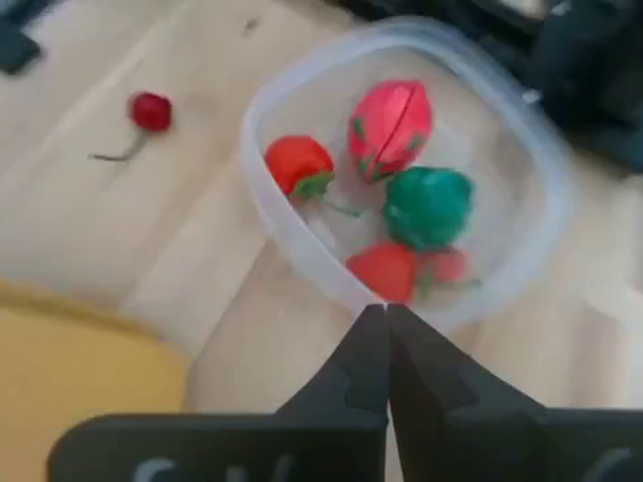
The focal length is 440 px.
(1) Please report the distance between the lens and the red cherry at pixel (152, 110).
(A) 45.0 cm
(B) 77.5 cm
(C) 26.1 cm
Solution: C
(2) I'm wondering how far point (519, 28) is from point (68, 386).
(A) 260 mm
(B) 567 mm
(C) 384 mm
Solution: C
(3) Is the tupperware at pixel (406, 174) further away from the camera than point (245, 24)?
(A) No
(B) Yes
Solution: A
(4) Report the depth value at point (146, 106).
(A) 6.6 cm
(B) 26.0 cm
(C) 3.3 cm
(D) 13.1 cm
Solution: B
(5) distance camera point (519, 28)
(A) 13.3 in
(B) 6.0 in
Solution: A
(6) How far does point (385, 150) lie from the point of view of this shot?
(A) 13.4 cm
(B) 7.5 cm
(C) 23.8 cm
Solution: C
